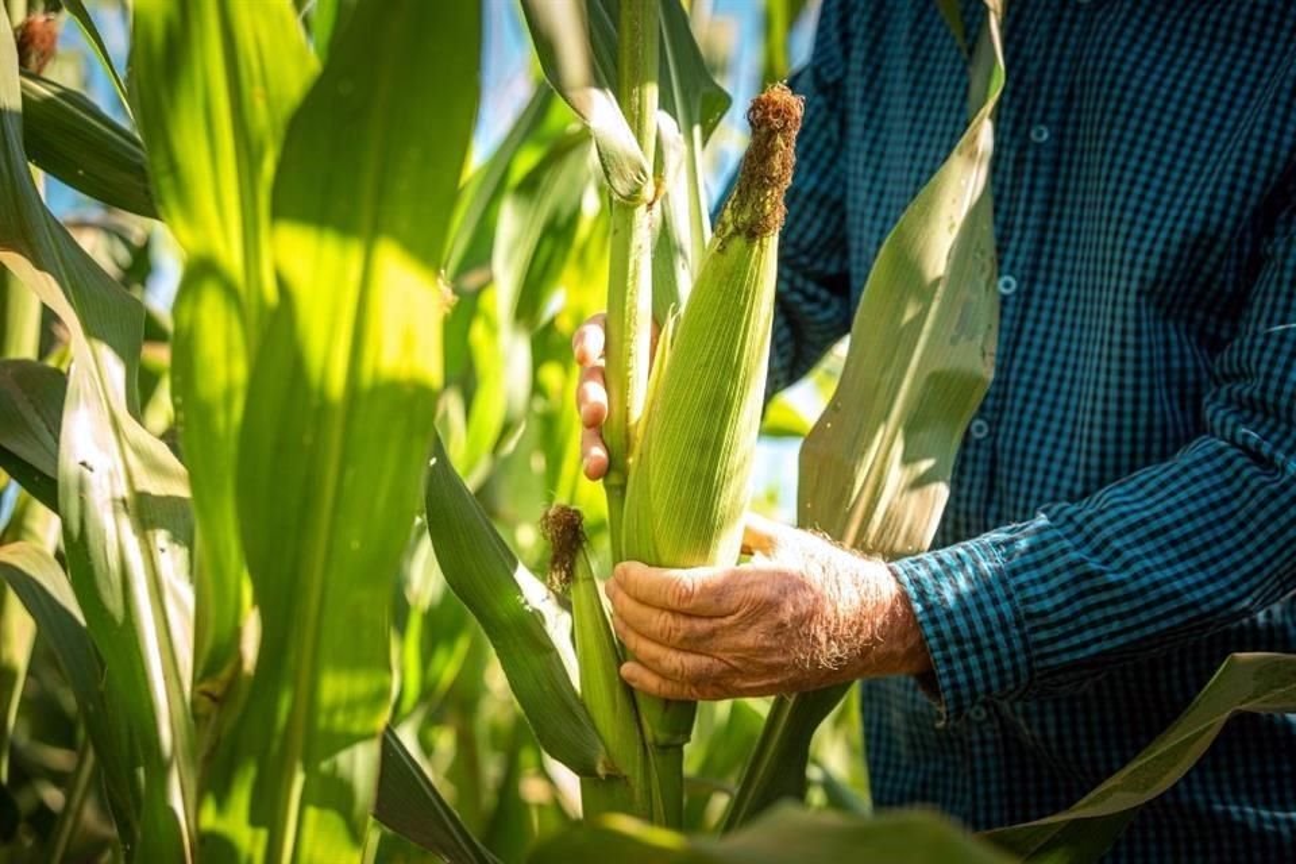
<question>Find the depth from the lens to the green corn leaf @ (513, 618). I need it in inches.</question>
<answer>38.4</answer>
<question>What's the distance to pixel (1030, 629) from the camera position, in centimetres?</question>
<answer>109.3</answer>
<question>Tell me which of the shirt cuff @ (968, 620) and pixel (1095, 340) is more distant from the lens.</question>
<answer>pixel (1095, 340)</answer>
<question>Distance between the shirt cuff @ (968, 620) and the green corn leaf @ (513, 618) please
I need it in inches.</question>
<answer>10.4</answer>
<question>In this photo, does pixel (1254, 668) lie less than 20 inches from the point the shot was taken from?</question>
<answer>No.</answer>
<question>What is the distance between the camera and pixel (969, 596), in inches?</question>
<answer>42.3</answer>
